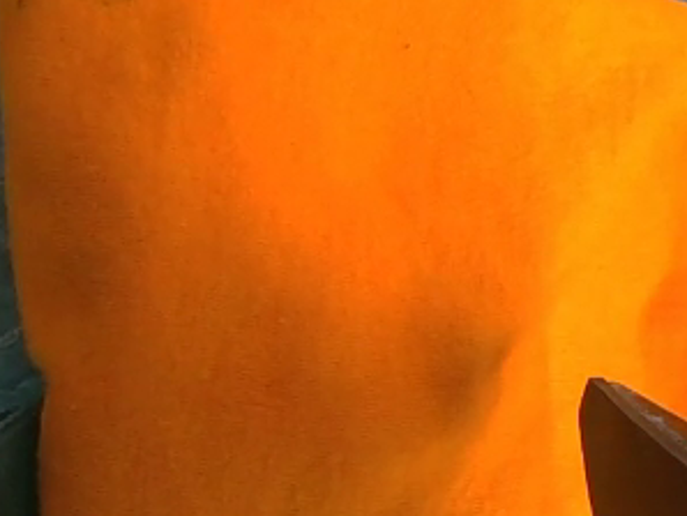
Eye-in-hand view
Which sits further from the lens, the surface at (625, 199) or the surface at (379, 494)? the surface at (625, 199)
From this vantage point, how far off is the surface at (21, 325)? 146 mm
Roughly how far is the surface at (586, 240) from the surface at (379, 494) in the actual scene? 75 mm
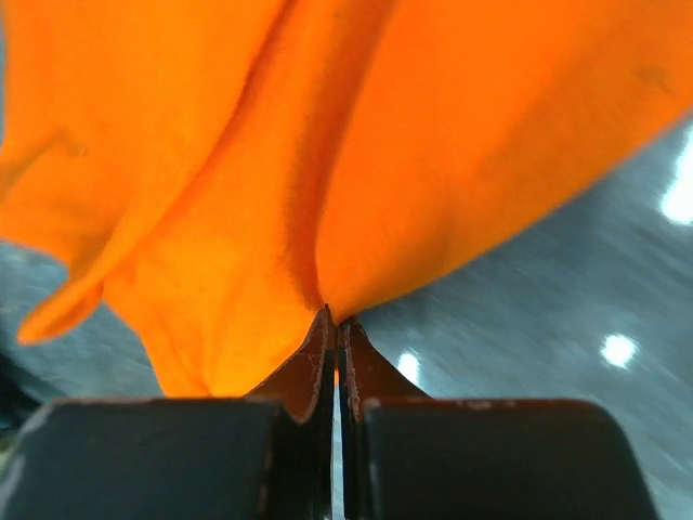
Which sits further from the lens, the surface at (194, 209) or the surface at (190, 343)? the surface at (190, 343)
From this vantage point, how far off is the surface at (89, 121)? 177 mm
Roughly how far is the surface at (223, 325) from the surface at (78, 205) in the actual scene? 96 mm
